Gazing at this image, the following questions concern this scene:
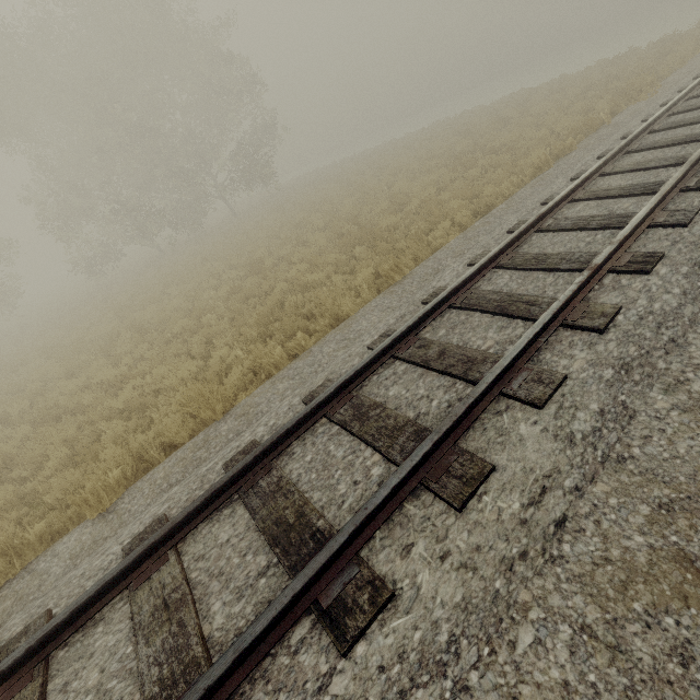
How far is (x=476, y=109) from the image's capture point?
26.8m

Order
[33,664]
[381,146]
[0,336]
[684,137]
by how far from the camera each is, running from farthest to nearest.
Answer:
[381,146], [0,336], [684,137], [33,664]

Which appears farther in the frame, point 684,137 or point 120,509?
point 684,137

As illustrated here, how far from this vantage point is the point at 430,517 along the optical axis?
2766 millimetres

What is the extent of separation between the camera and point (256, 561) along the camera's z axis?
3020 mm

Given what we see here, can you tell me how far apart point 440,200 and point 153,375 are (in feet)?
29.7

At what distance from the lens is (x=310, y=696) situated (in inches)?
84.8

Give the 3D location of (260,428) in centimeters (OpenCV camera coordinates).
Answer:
(-116, 102, 455)

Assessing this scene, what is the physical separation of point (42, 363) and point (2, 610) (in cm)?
1396

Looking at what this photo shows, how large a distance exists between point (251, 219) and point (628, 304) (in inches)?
1021

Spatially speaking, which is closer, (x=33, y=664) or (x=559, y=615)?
(x=559, y=615)

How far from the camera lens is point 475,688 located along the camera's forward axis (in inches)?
79.6

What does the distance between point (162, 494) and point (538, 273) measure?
19.3 ft

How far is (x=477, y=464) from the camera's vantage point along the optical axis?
292 centimetres

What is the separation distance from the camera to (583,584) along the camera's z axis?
221cm

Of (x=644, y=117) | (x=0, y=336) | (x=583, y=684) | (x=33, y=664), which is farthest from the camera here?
(x=0, y=336)

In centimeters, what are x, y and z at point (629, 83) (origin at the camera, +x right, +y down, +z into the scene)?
(977, -931, 1223)

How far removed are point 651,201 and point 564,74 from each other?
89.4 ft

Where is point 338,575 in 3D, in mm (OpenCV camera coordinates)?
(-85, 1680, 2604)

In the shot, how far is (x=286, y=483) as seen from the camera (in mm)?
3535

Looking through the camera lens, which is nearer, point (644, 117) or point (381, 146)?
point (644, 117)

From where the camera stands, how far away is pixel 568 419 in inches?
119
